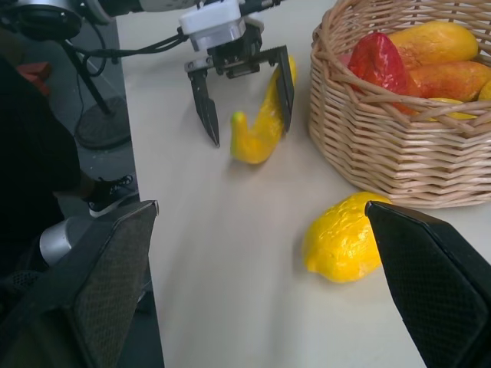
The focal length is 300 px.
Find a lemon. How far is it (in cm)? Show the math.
Position in the image: (340, 251)
Edge pixels: (337, 281), (350, 196)
Size in the image = sqrt((350 - 337)^2 + (281 - 196)^2) = 86 px
True size ≈ 5.9 cm
Distance = focal length * true size / size in the image = 300 * 5.9 / 86 = 20.6 cm
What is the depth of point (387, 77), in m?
0.202
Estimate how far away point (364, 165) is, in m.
0.241
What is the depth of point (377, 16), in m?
0.298
